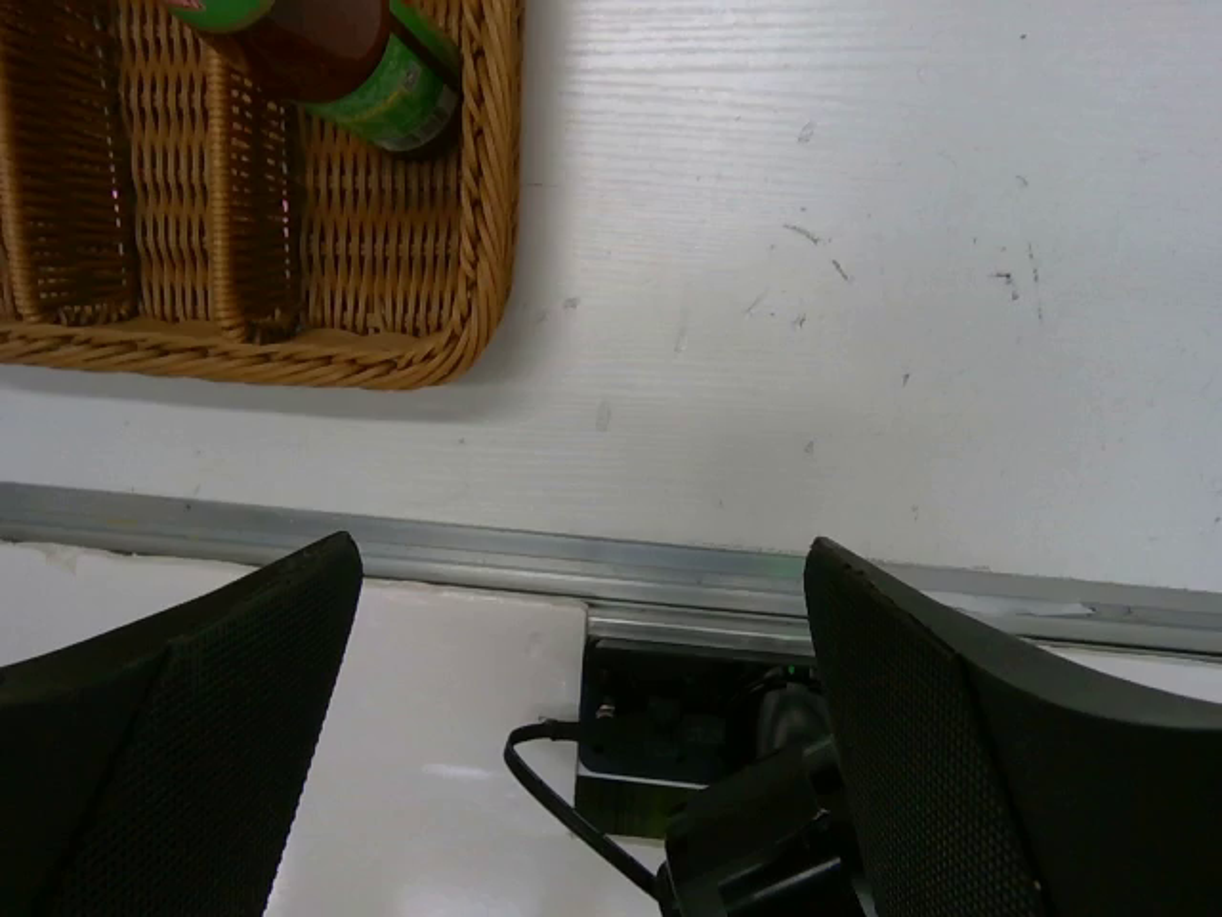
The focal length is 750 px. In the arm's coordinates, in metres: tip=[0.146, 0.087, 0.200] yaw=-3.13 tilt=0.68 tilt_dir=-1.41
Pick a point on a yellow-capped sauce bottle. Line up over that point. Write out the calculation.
Yellow-capped sauce bottle: at (367, 65)
Spot straight below the gripper: (652, 414)
Offset right in the image: about -0.082 m
Offset up in the image: about 0.120 m
Image right, in the arm's axes = (cos(yaw), sin(yaw)) = (cos(-3.13), sin(-3.13)) = (-1.000, -0.012)
Image up, in the arm's axes = (-sin(yaw), cos(yaw)) = (0.012, -1.000)
Move = offset right * image right + offset up * image up = -0.082 * (-1.000, -0.012) + 0.120 * (0.012, -1.000) = (0.083, -0.119) m
Target = tip + move = (0.146, 0.087) + (0.083, -0.119) = (0.229, -0.032) m
Distance to move = sqrt(0.083^2 + (-0.119)^2) = 0.145 m
Lined up already (within 0.02 m)? 0.145 >= 0.02, so no
